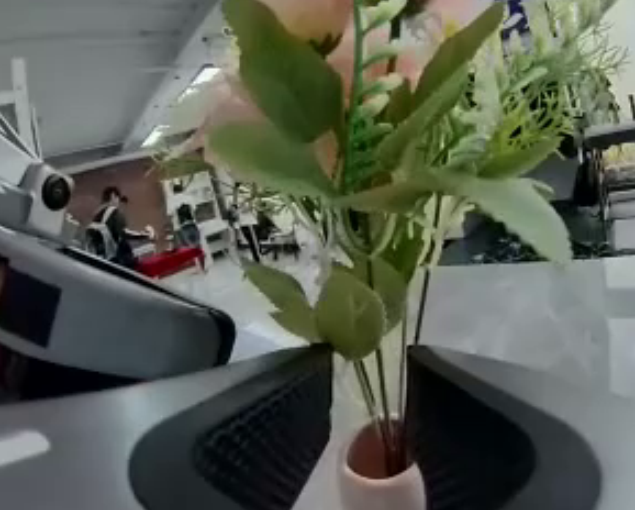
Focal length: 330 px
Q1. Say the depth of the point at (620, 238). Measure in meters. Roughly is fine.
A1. Roughly 1.75 m.

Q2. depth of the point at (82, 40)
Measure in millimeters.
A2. Estimated at 2247 mm.

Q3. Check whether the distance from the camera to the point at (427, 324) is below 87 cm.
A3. yes

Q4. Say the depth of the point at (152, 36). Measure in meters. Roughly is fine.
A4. It's 2.57 m away.

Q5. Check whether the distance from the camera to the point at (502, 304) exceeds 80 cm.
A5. no

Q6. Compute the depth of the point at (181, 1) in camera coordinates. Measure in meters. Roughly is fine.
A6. The camera is 2.17 m from the point at (181, 1).

